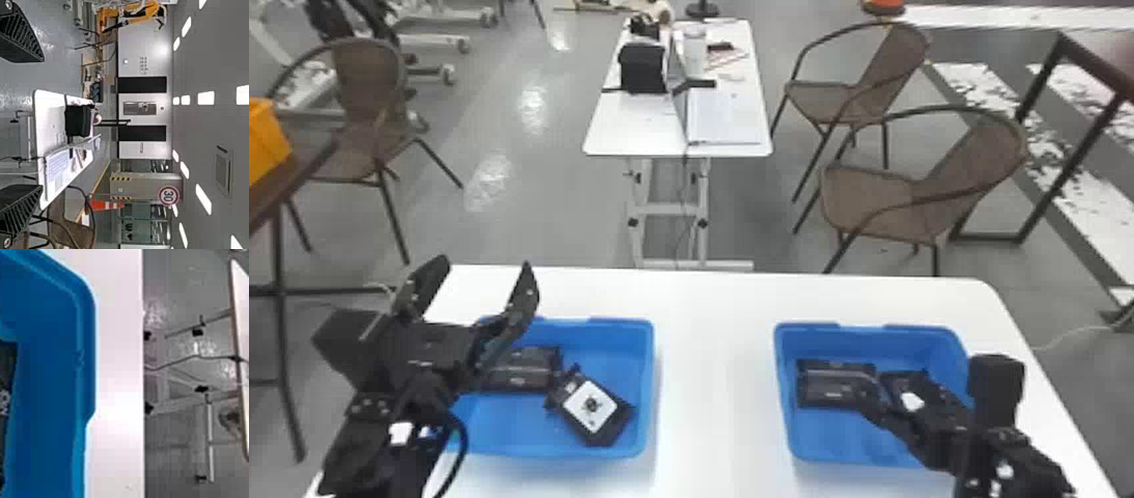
Camera distance of the spot at pixel column 188, row 352? In m, please. Answer in a sentence.
It's about 2.41 metres away.
which one is more distant the spot at pixel column 218, row 290 or the spot at pixel column 165, row 401
Answer in a sentence.
The spot at pixel column 218, row 290 is the more distant one.
Of the spot at pixel column 166, row 255 and the spot at pixel column 242, row 389, which sits deeper in the scene? Answer in a sentence.
The spot at pixel column 166, row 255 is further away.
Say which is nearer to the lens: the spot at pixel column 232, row 470 or the spot at pixel column 235, row 393. Answer in a sentence.
The nearer one is the spot at pixel column 235, row 393.
